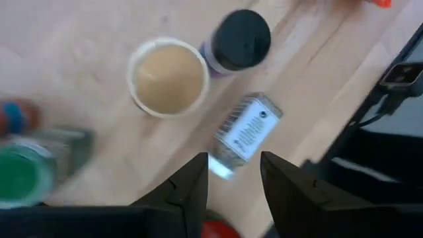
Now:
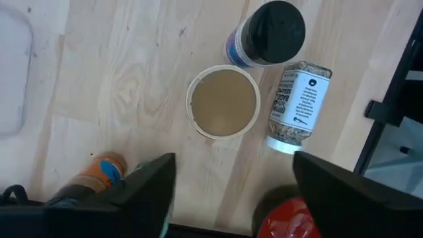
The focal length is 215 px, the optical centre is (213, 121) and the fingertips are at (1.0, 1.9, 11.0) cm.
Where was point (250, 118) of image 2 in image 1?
[188, 107]
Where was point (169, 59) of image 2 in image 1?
[144, 38]
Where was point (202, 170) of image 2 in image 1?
[125, 162]
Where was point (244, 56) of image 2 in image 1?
[210, 55]
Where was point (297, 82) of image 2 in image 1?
[249, 108]
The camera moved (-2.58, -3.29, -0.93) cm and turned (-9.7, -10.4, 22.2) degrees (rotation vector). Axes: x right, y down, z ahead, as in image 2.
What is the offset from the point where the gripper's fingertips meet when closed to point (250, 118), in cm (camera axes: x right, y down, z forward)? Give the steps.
Same point in image 1: (188, 107)
Lens distortion: small
With the camera's turn undone = (188, 107) rotated by (9.7, 10.4, -22.2) degrees = (216, 74)
Disparity in y = 74 - 118 = -44 px
Pixels from centre = 74 - 121 = -47 px
Depth = (focal length * move down - pixels from centre * move ahead) / disparity = (215 * (-3.29) - (-47) * (-0.93)) / (-44) = (-707.35 - 43.71) / (-44) = -751.06 / (-44) = 17.1 cm
Right of the camera = (x - centre x) * depth / focal length = (250 - 213) * 17.1 / 215 = 2.9 cm
Down from the camera = (y - centre y) * depth / focal length = (118 - 121) * 17.1 / 215 = -0.2 cm
Offset = (right, down, depth) - fingertips = (2.9, -0.2, 17.1) - (1.0, 1.9, 11.0) = (1.9, -2.1, 6.1) cm
Between the fingers? no
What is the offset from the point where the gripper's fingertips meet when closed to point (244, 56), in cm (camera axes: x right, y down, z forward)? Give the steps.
Same point in image 1: (210, 55)
Lens distortion: small
With the camera's turn undone = (210, 55) rotated by (9.7, 10.4, -22.2) degrees = (215, 12)
Disparity in y = 12 - 56 = -44 px
Pixels from centre = 12 - 121 = -109 px
Depth = (focal length * move down - pixels from centre * move ahead) / disparity = (215 * (-3.29) - (-109) * (-0.93)) / (-44) = (-707.35 - 101.37) / (-44) = -808.72 / (-44) = 18.4 cm
Right of the camera = (x - centre x) * depth / focal length = (244 - 213) * 18.4 / 215 = 2.7 cm
Down from the camera = (y - centre y) * depth / focal length = (56 - 121) * 18.4 / 215 = -5.6 cm
Offset = (right, down, depth) - fingertips = (2.7, -5.6, 18.4) - (1.0, 1.9, 11.0) = (1.7, -7.5, 7.4) cm
Between the fingers? no
